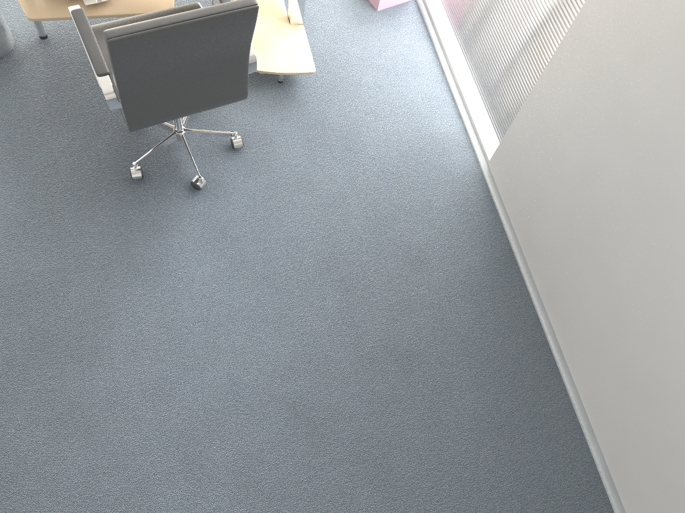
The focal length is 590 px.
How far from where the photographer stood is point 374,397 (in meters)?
2.45

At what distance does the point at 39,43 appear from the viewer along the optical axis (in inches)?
119

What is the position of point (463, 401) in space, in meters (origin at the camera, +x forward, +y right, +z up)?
(2.49, 0.51, -0.61)

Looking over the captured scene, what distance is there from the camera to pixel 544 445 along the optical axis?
2453 mm

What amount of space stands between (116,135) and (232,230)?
0.76 metres

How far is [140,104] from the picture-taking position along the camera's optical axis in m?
2.17

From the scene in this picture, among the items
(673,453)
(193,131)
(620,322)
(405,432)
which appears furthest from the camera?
(193,131)

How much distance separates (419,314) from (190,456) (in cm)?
112

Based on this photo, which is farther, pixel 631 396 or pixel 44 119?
pixel 44 119

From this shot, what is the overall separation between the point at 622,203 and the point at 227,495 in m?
1.79

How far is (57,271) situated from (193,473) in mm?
1030

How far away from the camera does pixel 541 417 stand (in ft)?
8.22

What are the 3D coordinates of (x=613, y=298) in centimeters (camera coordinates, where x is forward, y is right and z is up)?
(224, 102, -16)

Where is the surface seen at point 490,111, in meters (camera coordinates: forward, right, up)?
(3.08, 0.77, 0.75)

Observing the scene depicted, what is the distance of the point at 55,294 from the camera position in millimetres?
2458

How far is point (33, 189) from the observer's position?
8.72 ft

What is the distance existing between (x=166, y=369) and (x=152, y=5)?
5.77 feet

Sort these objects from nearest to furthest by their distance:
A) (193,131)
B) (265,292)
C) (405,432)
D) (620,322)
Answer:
(620,322) → (405,432) → (265,292) → (193,131)

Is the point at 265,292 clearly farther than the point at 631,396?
Yes

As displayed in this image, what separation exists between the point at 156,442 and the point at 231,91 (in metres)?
1.39

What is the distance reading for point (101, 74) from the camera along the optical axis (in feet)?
6.88

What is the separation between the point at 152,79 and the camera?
207 centimetres

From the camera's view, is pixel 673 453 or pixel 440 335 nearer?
pixel 673 453
